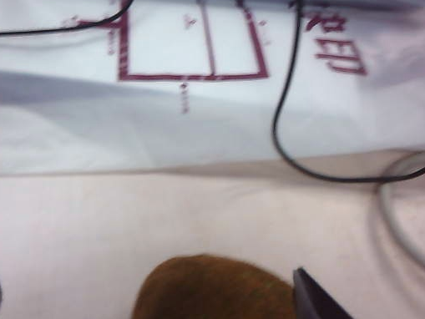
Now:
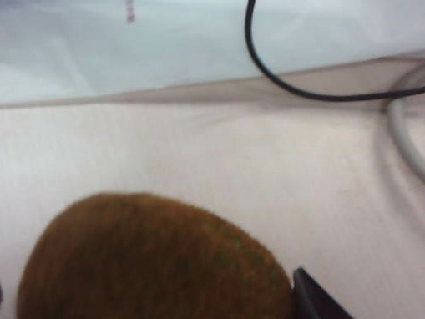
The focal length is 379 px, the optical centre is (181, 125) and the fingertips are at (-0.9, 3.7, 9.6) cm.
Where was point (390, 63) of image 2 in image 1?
[382, 152]
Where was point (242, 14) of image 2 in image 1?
[270, 111]
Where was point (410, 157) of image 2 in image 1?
[395, 230]
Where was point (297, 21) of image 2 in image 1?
[310, 119]
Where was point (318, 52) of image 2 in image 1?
[326, 144]
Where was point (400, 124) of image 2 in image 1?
[388, 203]
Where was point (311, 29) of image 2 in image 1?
[320, 126]
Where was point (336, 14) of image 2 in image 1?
[340, 115]
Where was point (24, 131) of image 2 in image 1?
[100, 193]
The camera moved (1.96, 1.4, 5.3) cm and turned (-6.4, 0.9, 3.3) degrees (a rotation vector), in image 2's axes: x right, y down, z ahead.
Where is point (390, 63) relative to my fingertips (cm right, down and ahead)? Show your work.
In image 1: (382, 152)
Lens distortion: small
Corrected for the turn = (382, 152) rotated by (6.4, -0.9, -3.3) degrees = (374, 98)
Shift in y = 98 - 63 = 35 px
Pixels from centre = 98 - 125 = -27 px
Depth = (focal length * move down - pixels from centre * move ahead) / shift = (379 * 1.4 - (-27) * 5.3) / 35 = (530.6 - (-143.1)) / 35 = 673.7 / 35 = 19.2 cm
Right of the camera = (x - centre x) * depth / focal length = (390 - 181) * 19.2 / 379 = 10.6 cm
Down from the camera = (y - centre y) * depth / focal length = (63 - 125) * 19.2 / 379 = -3.1 cm
From the fingertips = (right, down, depth) - fingertips = (10.6, -3.1, 19.2) - (-0.9, 3.7, 9.6) = (11.5, -6.8, 9.6) cm
Between the fingers? no
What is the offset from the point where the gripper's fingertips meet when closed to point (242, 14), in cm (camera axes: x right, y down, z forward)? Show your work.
In image 1: (270, 111)
Lens distortion: small
Corrected for the turn = (270, 111) rotated by (6.4, -0.9, -3.3) degrees = (263, 63)
Shift in y = 63 - 14 = 49 px
Pixels from centre = 63 - 125 = -62 px
Depth = (focal length * move down - pixels from centre * move ahead) / shift = (379 * 1.4 - (-62) * 5.3) / 49 = (530.6 - (-328.6)) / 49 = 859.2 / 49 = 17.5 cm
Right of the camera = (x - centre x) * depth / focal length = (242 - 181) * 17.5 / 379 = 2.8 cm
Down from the camera = (y - centre y) * depth / focal length = (14 - 125) * 17.5 / 379 = -5.1 cm
From the fingertips = (right, down, depth) - fingertips = (2.8, -5.1, 17.5) - (-0.9, 3.7, 9.6) = (3.7, -8.8, 7.9) cm
Between the fingers? no
